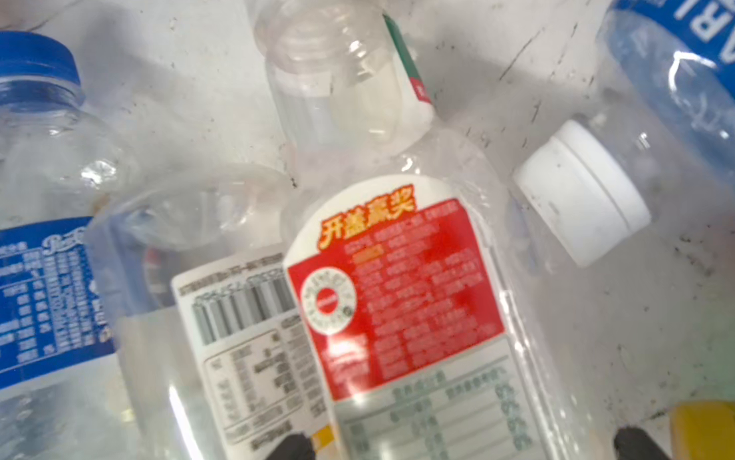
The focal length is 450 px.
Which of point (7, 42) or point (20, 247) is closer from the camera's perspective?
point (20, 247)

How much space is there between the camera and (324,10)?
0.13m

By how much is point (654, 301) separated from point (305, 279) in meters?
0.11

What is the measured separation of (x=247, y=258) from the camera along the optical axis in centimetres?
11.9

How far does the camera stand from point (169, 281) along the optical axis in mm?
138

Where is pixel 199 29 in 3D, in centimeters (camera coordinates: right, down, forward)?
(-6.5, -7.5, 19.3)

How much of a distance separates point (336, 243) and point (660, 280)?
0.10 meters

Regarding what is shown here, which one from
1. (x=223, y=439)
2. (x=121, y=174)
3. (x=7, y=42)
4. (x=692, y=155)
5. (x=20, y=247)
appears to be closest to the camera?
(x=692, y=155)

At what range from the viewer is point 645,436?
81mm

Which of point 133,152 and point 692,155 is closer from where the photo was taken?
point 692,155

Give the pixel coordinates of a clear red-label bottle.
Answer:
[402, 282]

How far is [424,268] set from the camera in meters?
0.09

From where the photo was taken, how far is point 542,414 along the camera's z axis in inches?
3.30

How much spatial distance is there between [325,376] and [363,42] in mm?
82

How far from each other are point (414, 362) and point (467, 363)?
0.035 ft

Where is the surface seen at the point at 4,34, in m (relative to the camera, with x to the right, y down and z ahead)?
(-0.120, -0.063, 0.177)

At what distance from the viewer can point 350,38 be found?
4.96 inches

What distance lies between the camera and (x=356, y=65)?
0.12 m
